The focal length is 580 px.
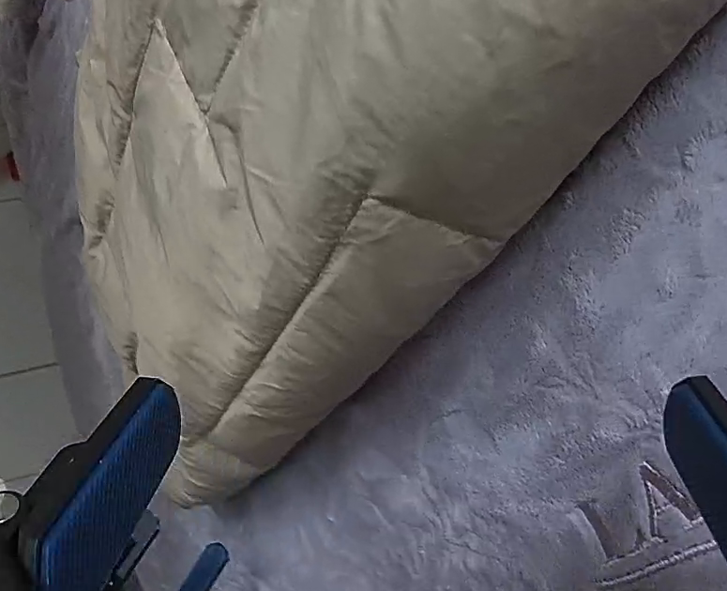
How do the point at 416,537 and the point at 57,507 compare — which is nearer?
the point at 57,507

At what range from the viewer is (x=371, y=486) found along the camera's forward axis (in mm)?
279

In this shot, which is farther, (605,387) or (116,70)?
(116,70)

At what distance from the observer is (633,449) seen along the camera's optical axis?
0.155m

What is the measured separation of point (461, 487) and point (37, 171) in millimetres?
1234

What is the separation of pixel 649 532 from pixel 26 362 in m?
2.215

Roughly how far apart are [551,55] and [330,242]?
7.7cm

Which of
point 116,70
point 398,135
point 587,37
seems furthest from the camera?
point 116,70

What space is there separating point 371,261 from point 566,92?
70 millimetres

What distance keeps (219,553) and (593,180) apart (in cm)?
37.2

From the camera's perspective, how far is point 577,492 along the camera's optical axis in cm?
17.5

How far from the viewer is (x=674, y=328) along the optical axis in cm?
13.8

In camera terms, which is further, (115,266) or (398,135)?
(115,266)

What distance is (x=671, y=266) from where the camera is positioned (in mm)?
136

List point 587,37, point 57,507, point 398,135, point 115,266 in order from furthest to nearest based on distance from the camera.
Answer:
point 115,266
point 398,135
point 587,37
point 57,507

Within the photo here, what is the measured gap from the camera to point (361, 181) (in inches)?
5.37

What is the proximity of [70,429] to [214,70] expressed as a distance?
2124 millimetres

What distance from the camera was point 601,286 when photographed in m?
0.154

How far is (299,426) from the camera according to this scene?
251 mm

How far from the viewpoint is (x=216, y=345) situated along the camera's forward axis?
0.223 meters

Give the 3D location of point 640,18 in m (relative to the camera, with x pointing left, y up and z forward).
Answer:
(-0.053, 0.052, 0.092)

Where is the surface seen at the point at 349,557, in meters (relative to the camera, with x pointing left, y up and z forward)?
(0.011, -0.153, 0.311)

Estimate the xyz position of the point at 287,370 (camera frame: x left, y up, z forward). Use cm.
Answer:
(2.7, -2.7, 20.7)
